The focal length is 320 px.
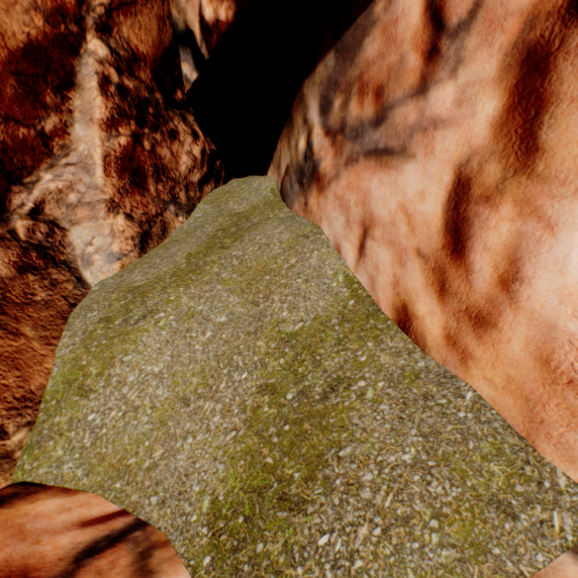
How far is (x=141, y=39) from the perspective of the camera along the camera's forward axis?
18.7 feet

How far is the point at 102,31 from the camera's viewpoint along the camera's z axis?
16.6ft

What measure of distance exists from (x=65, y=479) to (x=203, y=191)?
22.9 ft

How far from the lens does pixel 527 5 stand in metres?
2.32

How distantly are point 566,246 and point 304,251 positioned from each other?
349cm

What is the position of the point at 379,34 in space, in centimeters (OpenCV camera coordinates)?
(103, -290, 381)

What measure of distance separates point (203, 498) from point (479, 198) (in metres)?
3.80

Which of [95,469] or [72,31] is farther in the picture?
[72,31]

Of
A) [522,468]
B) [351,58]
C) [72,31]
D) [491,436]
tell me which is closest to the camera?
[522,468]

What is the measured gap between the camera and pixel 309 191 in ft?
19.7

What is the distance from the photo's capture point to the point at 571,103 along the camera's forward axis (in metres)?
2.15

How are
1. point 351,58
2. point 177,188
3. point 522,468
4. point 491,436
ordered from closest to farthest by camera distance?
point 522,468, point 491,436, point 351,58, point 177,188

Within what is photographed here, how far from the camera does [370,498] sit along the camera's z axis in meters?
2.59

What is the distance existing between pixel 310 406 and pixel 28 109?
19.0 feet

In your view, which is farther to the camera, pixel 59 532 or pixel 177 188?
pixel 177 188

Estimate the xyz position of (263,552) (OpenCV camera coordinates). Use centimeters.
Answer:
(-21, 210, 253)

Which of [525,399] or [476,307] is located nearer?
[525,399]

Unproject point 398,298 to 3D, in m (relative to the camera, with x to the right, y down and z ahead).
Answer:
(1.29, 0.12, 3.89)

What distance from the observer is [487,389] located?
291 cm

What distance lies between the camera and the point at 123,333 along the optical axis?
15.3ft

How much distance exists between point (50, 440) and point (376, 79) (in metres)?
5.93

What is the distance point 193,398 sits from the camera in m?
3.97

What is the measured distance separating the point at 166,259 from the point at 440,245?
489 cm
